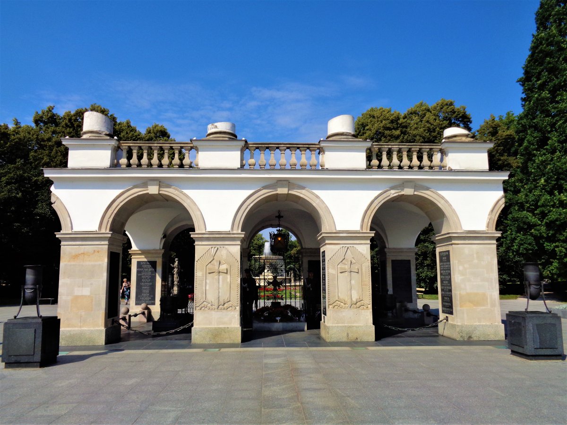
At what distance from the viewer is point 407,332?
11.7 meters

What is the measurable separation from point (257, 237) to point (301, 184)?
57.3m

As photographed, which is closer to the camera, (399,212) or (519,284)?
(399,212)

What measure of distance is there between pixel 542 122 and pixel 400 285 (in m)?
12.7

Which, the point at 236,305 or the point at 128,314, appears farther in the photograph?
the point at 128,314

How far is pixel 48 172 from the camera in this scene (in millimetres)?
10141

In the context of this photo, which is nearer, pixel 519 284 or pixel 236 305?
pixel 236 305

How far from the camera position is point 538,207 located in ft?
68.2

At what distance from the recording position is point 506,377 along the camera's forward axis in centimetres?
651

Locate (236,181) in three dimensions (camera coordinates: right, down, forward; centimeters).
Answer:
(-122, -81, 1048)

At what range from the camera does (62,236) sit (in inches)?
393

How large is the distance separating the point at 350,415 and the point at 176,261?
16.6 m

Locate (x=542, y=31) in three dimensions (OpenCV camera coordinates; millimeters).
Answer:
(13474, -9421, 20828)

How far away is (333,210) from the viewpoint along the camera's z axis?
10516mm

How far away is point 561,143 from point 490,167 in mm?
6336

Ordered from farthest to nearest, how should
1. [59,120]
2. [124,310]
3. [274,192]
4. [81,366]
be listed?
[59,120] > [124,310] > [274,192] > [81,366]

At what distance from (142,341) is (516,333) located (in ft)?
28.4

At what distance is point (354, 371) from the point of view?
6.89 meters

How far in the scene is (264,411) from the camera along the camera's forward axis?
194 inches

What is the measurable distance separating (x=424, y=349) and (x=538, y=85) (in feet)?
60.0

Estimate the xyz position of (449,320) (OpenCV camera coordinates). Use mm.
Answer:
(4476, 2923, 10797)

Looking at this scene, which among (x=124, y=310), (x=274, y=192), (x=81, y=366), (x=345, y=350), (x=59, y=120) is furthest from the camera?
(x=59, y=120)

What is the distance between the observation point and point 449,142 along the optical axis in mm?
10984
